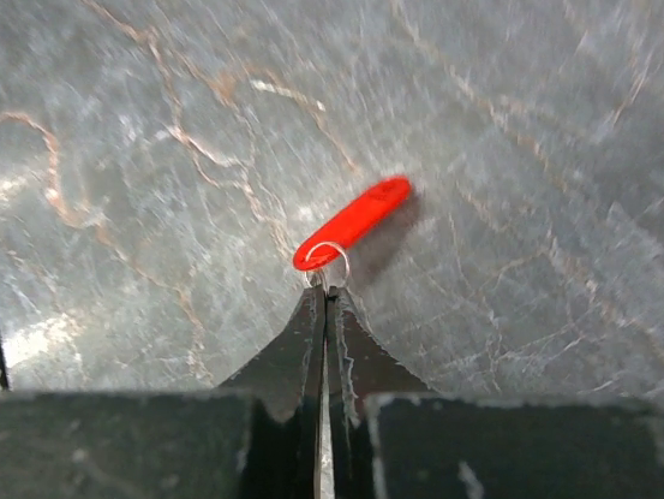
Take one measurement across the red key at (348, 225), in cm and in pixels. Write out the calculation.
Actual size ≈ 4.9 cm
Endpoints: (298, 268), (406, 178)
Size in the image = sqrt((406 - 298)^2 + (268 - 178)^2) = 141 px
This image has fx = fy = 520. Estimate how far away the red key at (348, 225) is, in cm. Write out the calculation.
Distance from the camera = focal length * actual size / size in the image = 520 * 4.9 / 141 = 18.1 cm
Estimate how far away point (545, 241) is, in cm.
16.9
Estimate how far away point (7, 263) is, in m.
0.230
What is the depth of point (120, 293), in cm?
21.2
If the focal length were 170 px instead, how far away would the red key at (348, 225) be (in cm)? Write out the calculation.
Distance from the camera = focal length * actual size / size in the image = 170 * 4.9 / 141 = 5.9 cm
